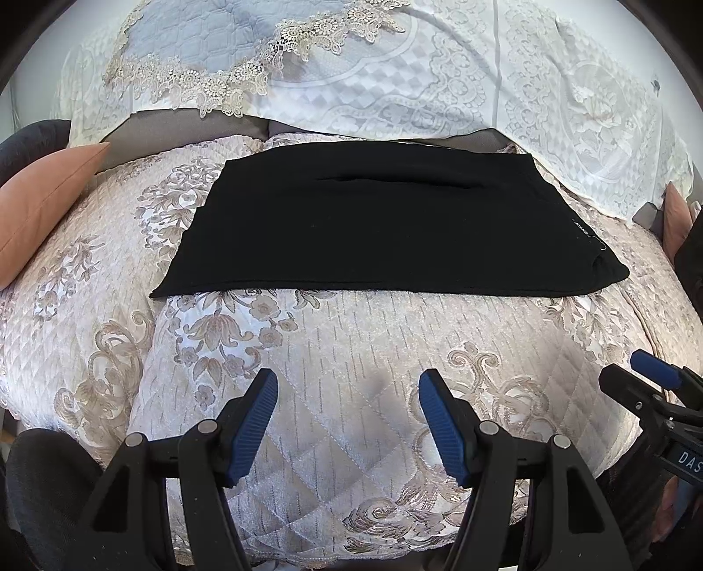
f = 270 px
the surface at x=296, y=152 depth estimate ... 0.37 m.
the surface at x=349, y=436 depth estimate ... 0.14 m.
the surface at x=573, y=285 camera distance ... 0.22 m.
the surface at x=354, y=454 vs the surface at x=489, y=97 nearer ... The surface at x=354, y=454.
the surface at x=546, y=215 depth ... 0.30 m.
